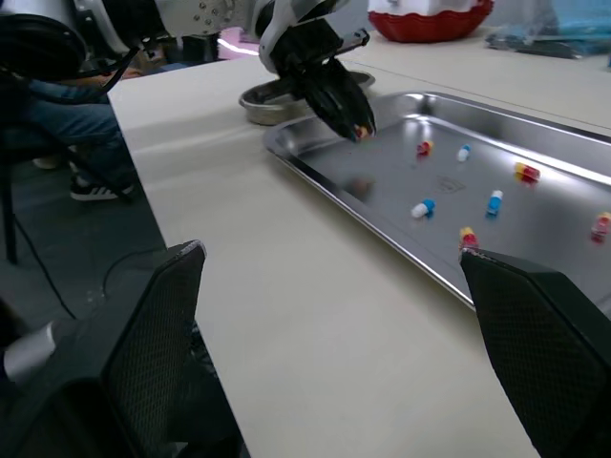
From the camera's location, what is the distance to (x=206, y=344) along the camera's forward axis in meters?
0.186

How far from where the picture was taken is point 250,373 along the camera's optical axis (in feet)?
0.551

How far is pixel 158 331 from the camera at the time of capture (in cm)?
7.0

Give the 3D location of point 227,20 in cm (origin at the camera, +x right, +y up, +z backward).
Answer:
(-7.2, 19.5, -34.3)

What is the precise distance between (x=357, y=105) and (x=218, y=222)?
15.4 centimetres

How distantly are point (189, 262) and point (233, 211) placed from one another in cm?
20.3

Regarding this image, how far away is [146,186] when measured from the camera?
13.24 inches

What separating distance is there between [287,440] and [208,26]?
1.123 feet

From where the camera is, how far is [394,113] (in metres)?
0.400

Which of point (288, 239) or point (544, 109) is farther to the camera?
point (544, 109)

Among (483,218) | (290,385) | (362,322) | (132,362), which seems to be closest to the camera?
(132,362)

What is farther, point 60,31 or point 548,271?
point 60,31

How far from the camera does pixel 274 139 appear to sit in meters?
0.330

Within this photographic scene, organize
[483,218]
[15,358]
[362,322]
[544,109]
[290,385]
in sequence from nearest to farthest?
[290,385] → [362,322] → [483,218] → [15,358] → [544,109]

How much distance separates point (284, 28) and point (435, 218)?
0.650ft

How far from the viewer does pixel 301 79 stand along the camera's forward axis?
328 millimetres

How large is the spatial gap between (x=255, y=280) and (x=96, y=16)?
0.263 m

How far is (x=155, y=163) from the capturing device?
1.240 ft

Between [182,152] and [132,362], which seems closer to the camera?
[132,362]

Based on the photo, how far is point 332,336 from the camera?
0.181 metres

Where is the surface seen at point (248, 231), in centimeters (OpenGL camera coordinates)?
(-4.0, -0.1, -26.4)

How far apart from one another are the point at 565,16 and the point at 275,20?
0.535 meters

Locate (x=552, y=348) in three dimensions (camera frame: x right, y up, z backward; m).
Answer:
(0.045, -0.021, -0.066)
